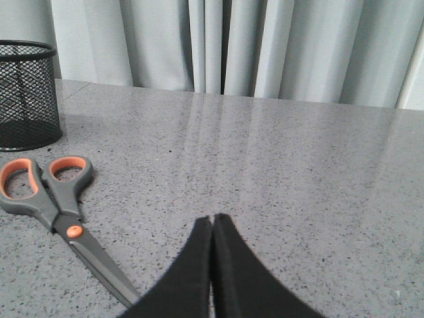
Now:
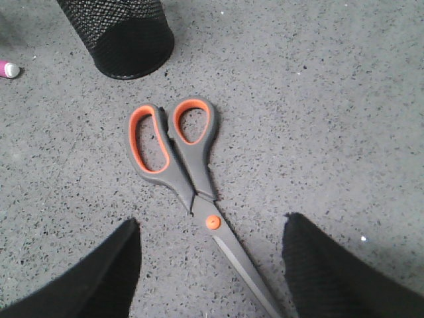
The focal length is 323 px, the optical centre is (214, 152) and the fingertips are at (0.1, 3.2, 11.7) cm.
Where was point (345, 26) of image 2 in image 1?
[199, 135]
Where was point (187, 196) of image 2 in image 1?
[51, 214]
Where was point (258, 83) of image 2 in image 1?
[132, 157]
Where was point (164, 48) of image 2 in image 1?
[51, 136]
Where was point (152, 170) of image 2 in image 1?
[17, 198]
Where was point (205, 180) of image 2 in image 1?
[73, 203]
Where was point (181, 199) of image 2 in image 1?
[43, 217]
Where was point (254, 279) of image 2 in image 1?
[110, 269]
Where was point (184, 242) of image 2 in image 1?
[38, 254]
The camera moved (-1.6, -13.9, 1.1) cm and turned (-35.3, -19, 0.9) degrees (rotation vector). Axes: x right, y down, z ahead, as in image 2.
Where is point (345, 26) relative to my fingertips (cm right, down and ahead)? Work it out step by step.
Same point in image 1: (199, 135)
Lens distortion: small
Without the rotation = (199, 135) rotated by (35.3, 19, -0.9) degrees = (322, -114)
Parallax in y = -114 − 26 = -140 px
Pixels from centre = -114 − 152 = -266 px
Depth = (focal length × move down − pixels from centre × move ahead) / parallax = (323 × (-13.9) − (-266) × 1.1) / (-140) = (-4489.7 − (-292.6)) / (-140) = -4197.1 / (-140) = 30.0 cm
Right of the camera ≈ 12.0 cm
Down from the camera ≈ -11.6 cm
From the fingertips = (right, down, depth) − fingertips = (12.0, -11.6, 30.0) − (0.1, 3.2, 11.7) = (11.9, -14.8, 18.3) cm
Between the fingers? no
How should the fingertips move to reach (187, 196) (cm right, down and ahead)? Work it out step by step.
Same point in image 1: (51, 214)
Lens distortion: small
Without the rotation = (51, 214) rotated by (35.3, 19, -0.9) degrees = (165, 9)
Parallax in y = 9 − 196 = -187 px
Pixels from centre = 9 − 152 = -143 px
Depth = (focal length × move down − pixels from centre × move ahead) / parallax = (323 × (-13.9) − (-143) × 1.1) / (-187) = (-4489.7 − (-157.3)) / (-187) = -4332.4 / (-187) = 23.2 cm
Right of the camera = (x − centre x) × depth / focal length = (187 − 214) × 23.2 / 323 = -1.9 cm
Down from the camera = (y − centre y) × depth / focal length = (196 − 152) × 23.2 / 323 = 3.2 cm
From the fingertips = (right, down, depth) − fingertips = (-1.9, 3.2, 23.2) − (0.1, 3.2, 11.7) = (-2.0, 0.0, 11.5) cm
Between the fingers? no
